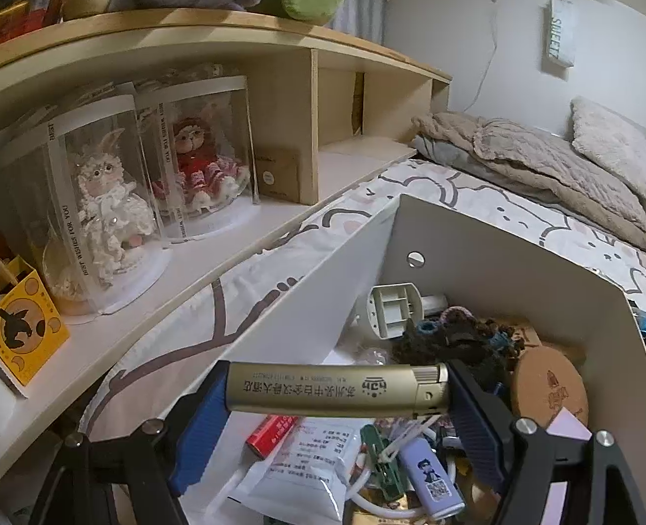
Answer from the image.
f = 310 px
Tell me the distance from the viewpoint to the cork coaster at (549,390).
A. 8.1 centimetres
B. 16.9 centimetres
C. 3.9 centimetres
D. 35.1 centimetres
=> B
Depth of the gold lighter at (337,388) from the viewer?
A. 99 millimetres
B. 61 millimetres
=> A
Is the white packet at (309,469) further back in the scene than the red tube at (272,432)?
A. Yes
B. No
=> B
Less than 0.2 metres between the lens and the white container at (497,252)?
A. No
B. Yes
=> A
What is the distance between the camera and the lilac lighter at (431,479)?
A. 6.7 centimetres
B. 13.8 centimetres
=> B
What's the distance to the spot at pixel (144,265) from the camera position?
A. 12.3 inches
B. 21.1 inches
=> A
